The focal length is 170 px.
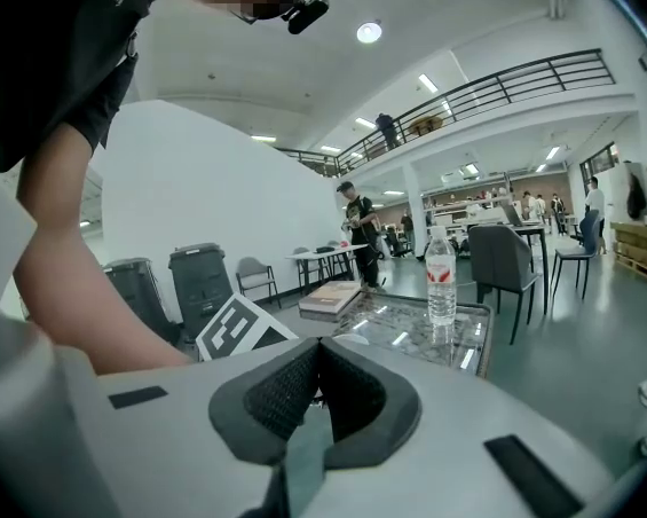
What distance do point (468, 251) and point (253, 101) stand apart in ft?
20.83

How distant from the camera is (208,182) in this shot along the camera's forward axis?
2047 mm

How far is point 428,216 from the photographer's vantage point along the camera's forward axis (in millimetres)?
3531

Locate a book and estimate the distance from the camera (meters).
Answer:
(330, 297), 0.611 meters

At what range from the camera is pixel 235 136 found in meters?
2.23

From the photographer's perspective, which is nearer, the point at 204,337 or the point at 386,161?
the point at 204,337

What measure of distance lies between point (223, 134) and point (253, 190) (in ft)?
3.46

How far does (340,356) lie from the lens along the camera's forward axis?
8.3 centimetres

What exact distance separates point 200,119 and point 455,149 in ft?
15.19

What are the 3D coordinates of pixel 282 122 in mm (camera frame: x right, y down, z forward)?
(-1285, -4311, 4508)

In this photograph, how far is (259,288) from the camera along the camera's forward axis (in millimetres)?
2524

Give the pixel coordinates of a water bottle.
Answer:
(440, 275)

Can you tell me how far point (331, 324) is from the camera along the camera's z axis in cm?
49.0

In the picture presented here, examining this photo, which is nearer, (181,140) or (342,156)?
(181,140)

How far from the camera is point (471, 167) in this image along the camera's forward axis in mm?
3182

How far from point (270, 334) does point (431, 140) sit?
427.8 centimetres

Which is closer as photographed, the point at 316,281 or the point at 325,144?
the point at 316,281

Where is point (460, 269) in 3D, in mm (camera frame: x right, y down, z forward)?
(2182, 185, 2353)

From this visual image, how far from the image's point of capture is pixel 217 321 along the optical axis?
14.3cm
